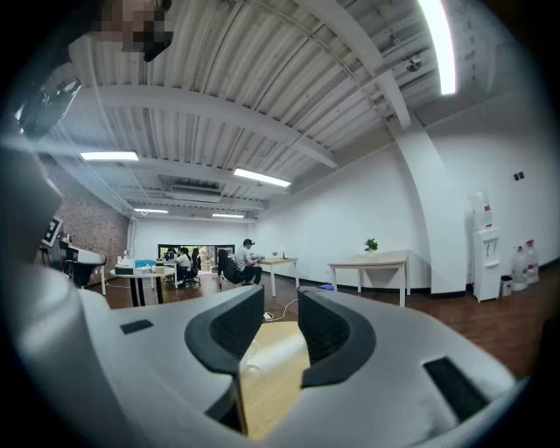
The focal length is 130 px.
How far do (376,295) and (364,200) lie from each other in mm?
1755

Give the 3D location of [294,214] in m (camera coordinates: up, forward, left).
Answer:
(0.239, 3.949, -0.438)

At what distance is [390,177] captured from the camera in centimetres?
185.9

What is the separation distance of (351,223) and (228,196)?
4068mm

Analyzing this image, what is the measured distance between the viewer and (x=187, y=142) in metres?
1.925

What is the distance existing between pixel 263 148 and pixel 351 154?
5.908 feet

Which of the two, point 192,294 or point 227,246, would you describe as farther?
point 227,246

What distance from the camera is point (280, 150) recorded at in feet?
8.374

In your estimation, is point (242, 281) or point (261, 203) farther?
point (261, 203)

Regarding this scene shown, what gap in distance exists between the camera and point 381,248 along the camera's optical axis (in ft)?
6.577

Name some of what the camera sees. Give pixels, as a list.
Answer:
- glass cup [248, 360]
- tabletop [271, 385]

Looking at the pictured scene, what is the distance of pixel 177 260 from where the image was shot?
3.208m

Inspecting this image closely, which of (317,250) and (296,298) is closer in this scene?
(296,298)

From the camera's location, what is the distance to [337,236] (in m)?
2.775

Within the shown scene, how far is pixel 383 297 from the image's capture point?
172.9cm

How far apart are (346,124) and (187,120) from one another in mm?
2625

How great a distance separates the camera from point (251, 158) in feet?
8.883

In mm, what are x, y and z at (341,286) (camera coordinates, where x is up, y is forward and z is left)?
(-1386, 2573, -1342)
